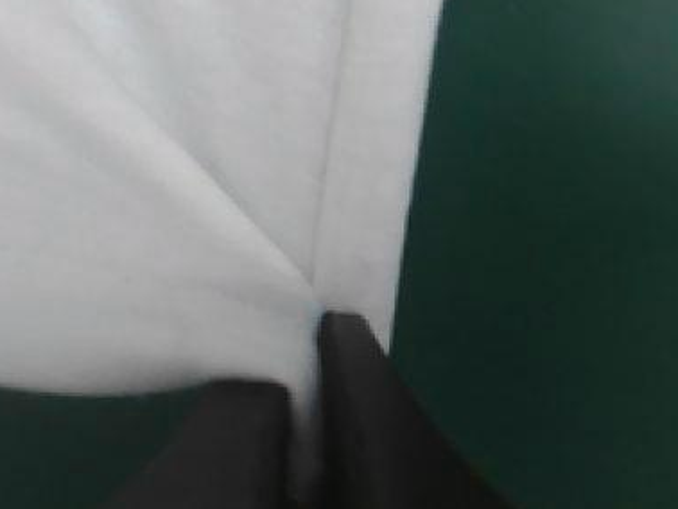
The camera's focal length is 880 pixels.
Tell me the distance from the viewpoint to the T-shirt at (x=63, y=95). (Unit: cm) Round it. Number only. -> 14
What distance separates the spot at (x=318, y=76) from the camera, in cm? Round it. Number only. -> 14
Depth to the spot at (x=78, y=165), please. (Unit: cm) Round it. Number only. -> 14
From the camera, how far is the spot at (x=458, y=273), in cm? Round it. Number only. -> 15
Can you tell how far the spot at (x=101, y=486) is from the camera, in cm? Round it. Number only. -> 17
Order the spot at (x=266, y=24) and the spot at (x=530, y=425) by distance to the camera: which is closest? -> spot at (x=266, y=24)
